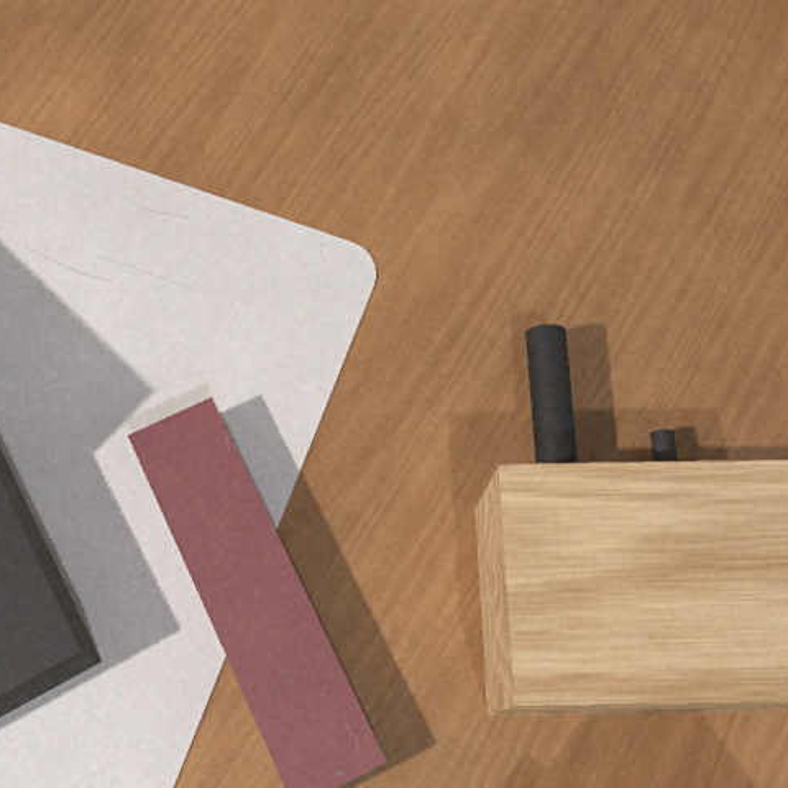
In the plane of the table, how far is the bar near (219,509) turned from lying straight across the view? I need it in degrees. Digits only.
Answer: 63
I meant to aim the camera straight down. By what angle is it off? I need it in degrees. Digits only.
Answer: 19
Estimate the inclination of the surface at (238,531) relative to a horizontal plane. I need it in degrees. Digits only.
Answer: 0
